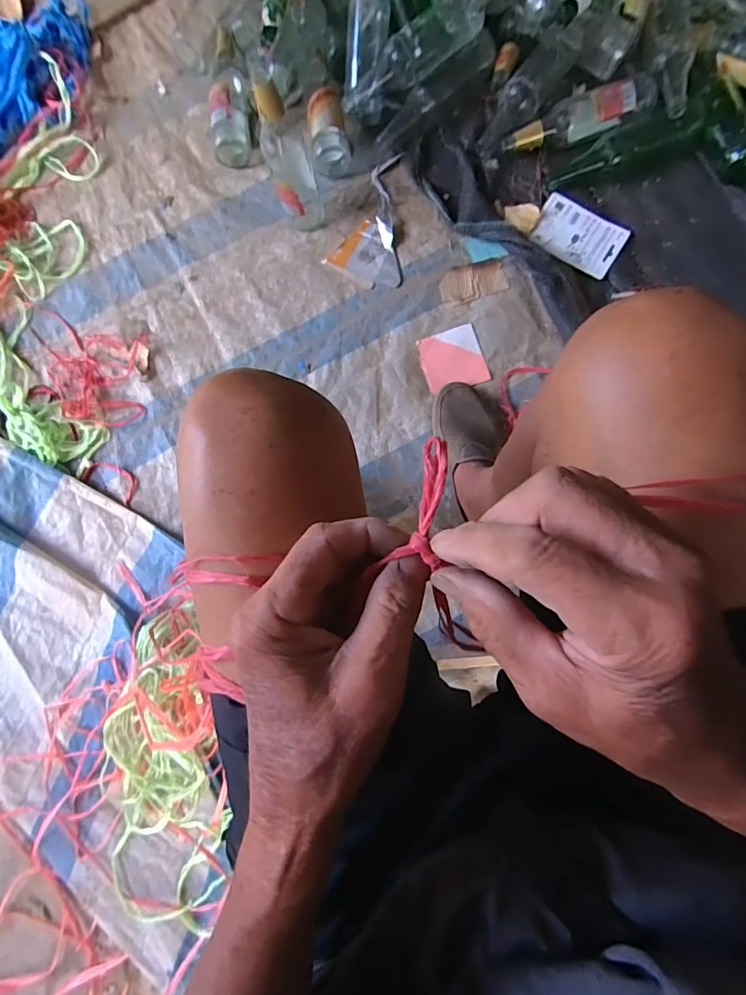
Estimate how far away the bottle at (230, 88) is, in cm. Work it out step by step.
Edges: (226, 27), (231, 169)
Real size ≈ 26.9 cm
Size in the image = sqrt((231 - 226)^2 + (169 - 27)^2) = 142 px
Focal length ≈ 460 px
Depth = focal length * real size / size in the image = 460 * 26.9 / 142 = 87.1 cm
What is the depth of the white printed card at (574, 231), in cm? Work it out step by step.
Edges: (540, 213), (619, 254)
Real size ≈ 16.0 cm
Size in the image = sqrt((619 - 540)^2 + (254 - 213)^2) = 89 px
Depth = focal length * real size / size in the image = 460 * 16.0 / 89 = 82.7 cm
